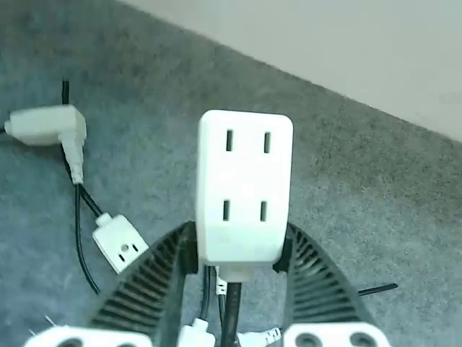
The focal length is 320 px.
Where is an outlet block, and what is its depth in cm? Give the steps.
Pixel: (245, 181)
Endpoints: (240, 262), (246, 112)
Size in the image = sqrt((246 - 240)**2 + (262 - 112)**2) = 150 px
True size ~ 5.2 cm
Depth = focal length * true size / size in the image = 320 * 5.2 / 150 = 11.1 cm
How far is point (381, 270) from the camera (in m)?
0.317
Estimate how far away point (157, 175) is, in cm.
29.6
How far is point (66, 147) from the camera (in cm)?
26.1
